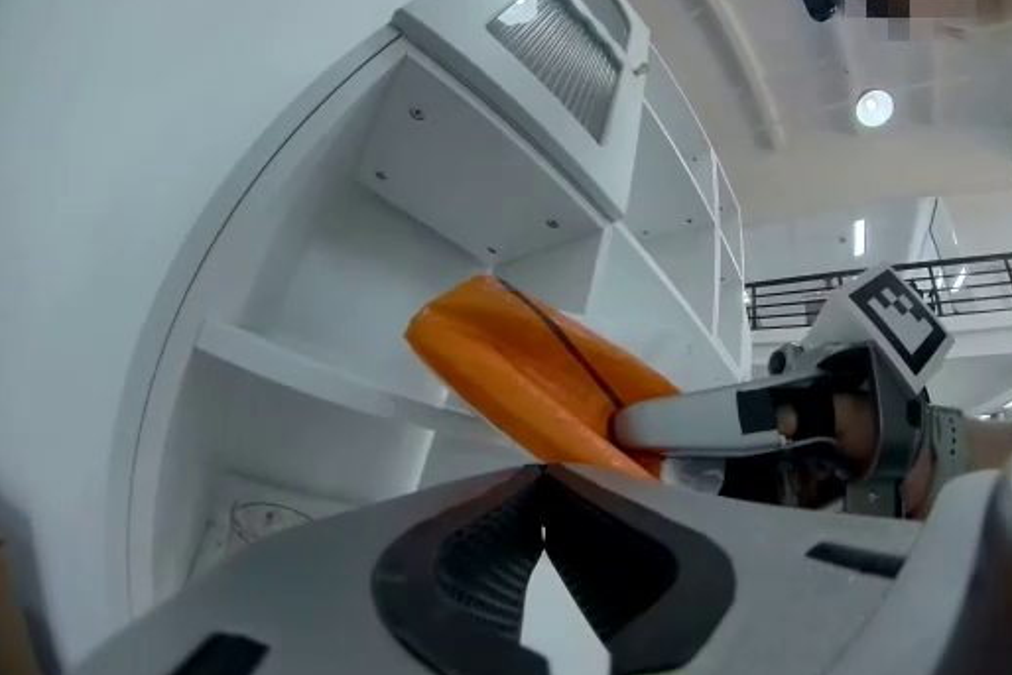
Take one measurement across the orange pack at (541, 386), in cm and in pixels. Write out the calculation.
Physical size ~ 7.0 cm
Endpoints: (510, 440), (579, 322)
Size in pixels = sqrt((579 - 510)**2 + (440 - 322)**2) = 137 px
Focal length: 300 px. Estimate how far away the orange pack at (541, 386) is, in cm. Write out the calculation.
Distance from the camera = focal length * physical size / size in pixels = 300 * 7.0 / 137 = 15.3 cm
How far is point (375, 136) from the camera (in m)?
0.266
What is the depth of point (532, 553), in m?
0.093
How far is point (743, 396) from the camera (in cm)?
11.4
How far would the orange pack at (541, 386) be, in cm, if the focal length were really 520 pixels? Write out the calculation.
Distance from the camera = focal length * physical size / size in pixels = 520 * 7.0 / 137 = 26.6 cm
